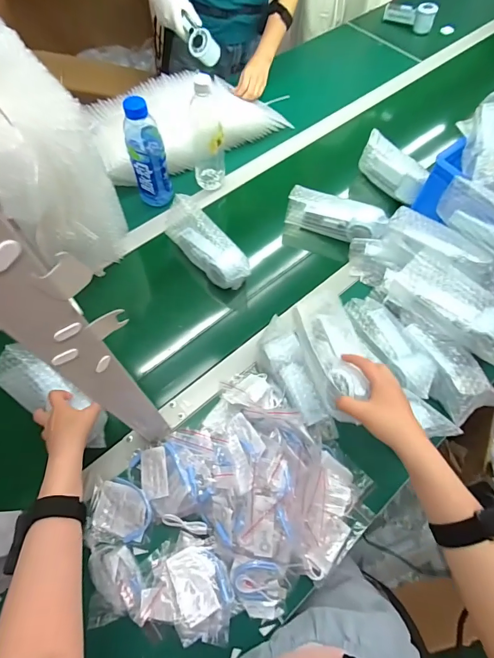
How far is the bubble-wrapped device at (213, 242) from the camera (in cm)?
69.6
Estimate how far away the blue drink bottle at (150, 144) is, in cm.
70.8
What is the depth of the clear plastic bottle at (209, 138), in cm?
73.6
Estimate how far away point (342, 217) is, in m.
0.72
